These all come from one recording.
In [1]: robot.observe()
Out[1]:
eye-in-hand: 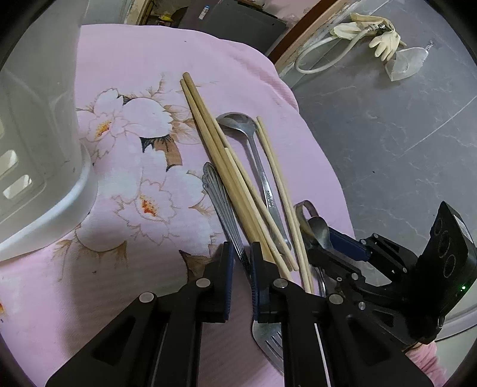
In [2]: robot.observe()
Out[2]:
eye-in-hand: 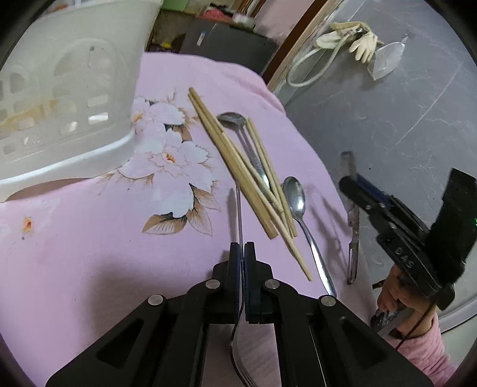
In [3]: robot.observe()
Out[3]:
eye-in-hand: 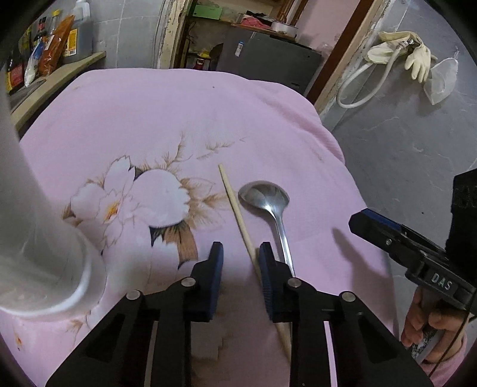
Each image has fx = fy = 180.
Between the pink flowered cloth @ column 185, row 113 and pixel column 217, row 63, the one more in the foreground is the pink flowered cloth @ column 185, row 113.
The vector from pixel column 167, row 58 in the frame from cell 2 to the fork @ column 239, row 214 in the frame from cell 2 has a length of three hundred eighty-one millimetres.
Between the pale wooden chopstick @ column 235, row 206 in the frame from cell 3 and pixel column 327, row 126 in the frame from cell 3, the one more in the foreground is the pale wooden chopstick @ column 235, row 206 in the frame from cell 3.
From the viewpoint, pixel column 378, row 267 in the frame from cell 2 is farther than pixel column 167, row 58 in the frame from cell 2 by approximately two hundred ninety-three millimetres.
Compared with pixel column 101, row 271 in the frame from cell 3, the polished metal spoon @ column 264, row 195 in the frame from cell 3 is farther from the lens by seventy millimetres.
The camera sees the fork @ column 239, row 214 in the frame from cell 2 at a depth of one hundred sixty-two millimetres.
